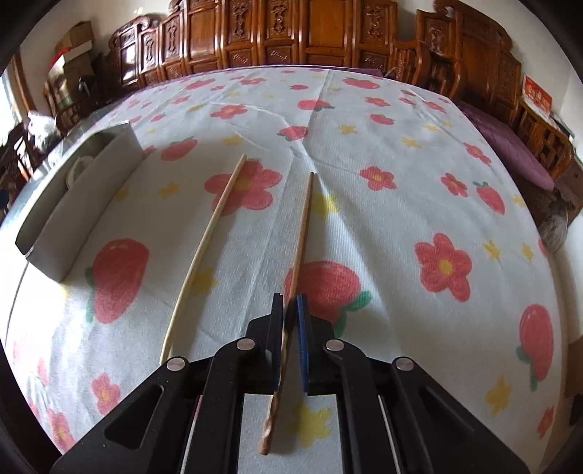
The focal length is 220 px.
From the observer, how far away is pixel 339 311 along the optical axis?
0.126 metres

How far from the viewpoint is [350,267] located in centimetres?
14.1

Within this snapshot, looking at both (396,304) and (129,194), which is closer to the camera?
(396,304)

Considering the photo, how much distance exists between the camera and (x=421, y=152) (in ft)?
0.705

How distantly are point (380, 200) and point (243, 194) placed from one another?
114 millimetres

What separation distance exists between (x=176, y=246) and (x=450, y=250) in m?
0.213

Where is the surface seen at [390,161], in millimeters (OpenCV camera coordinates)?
(103, -87, 202)

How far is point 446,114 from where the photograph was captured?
0.987 ft

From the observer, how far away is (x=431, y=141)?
0.232 meters

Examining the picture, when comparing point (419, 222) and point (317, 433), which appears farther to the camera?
point (419, 222)

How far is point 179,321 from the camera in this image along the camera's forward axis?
124 millimetres

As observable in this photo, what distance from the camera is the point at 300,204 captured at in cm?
17.2

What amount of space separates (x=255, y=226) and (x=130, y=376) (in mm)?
142

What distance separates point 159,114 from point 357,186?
393 mm

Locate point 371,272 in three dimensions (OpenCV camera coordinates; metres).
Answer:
(0.053, 0.017, 0.139)

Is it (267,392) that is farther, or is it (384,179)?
(384,179)

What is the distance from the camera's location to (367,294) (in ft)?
0.429
